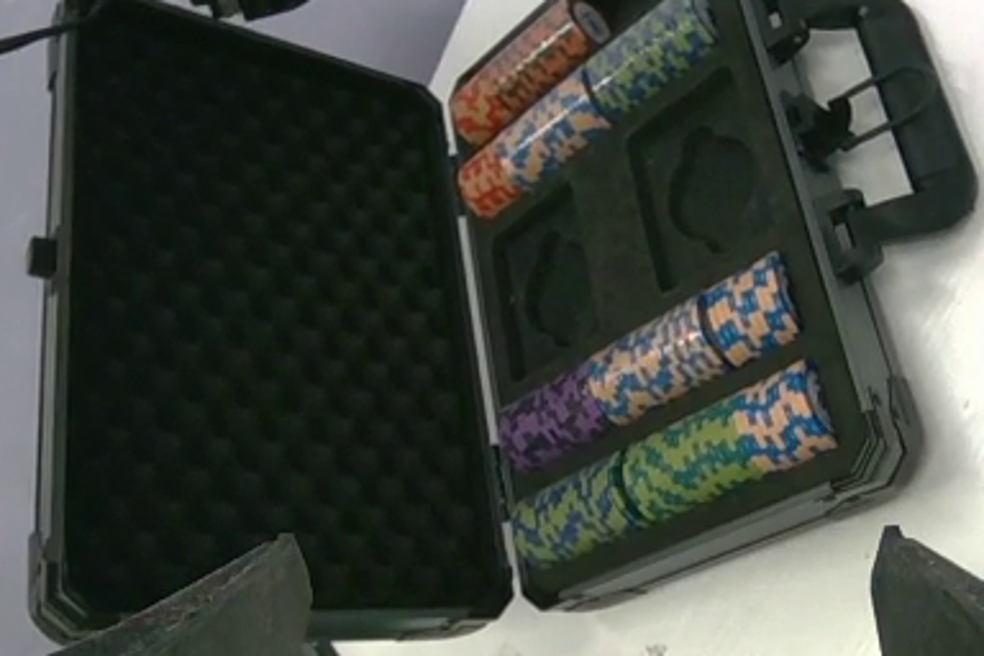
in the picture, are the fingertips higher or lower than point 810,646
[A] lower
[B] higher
B
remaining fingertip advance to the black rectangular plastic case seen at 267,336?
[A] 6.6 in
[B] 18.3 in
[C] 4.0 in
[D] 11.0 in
D
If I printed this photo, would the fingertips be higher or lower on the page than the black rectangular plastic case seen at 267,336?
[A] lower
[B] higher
A
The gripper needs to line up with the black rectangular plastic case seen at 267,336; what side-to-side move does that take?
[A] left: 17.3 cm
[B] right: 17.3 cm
A
